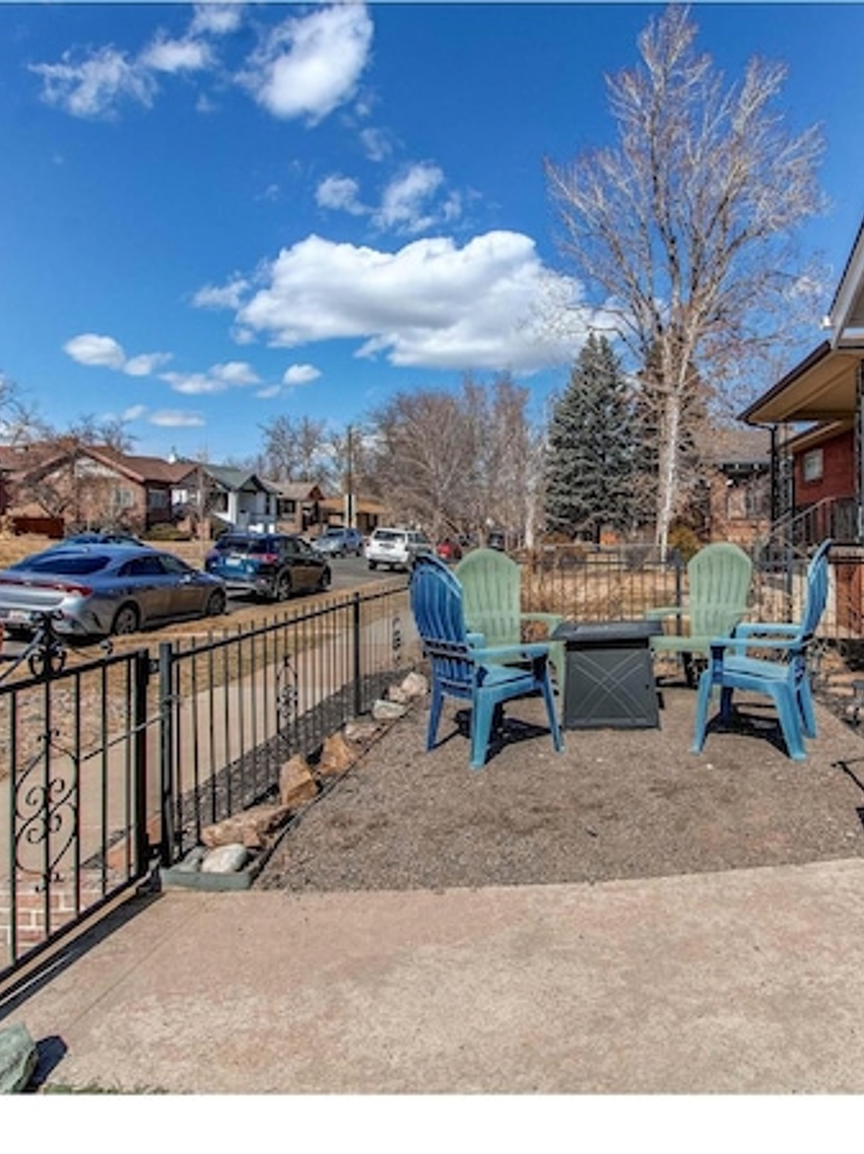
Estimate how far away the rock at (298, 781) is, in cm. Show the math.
Edges: (296, 754), (296, 808)
Real span ≈ 29.5 cm
Span in the image = 808 − 754 = 54 px
Focal length ≈ 820 px
Depth = focal length × real span ÷ span in the image = 820 × 29.5 ÷ 54 = 448.0 cm
